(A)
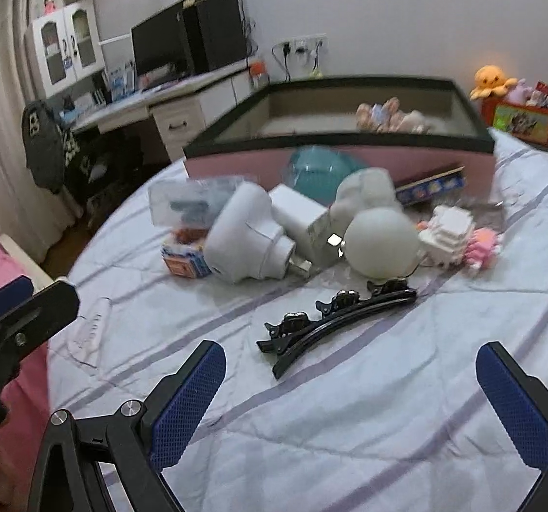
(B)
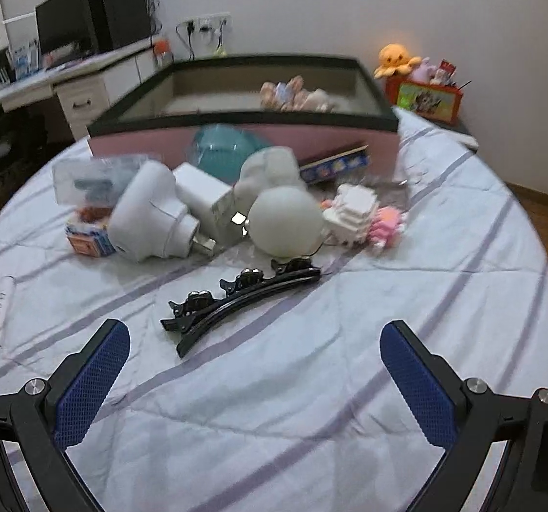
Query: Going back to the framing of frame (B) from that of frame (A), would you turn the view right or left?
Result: right
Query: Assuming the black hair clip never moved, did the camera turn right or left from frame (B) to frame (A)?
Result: left
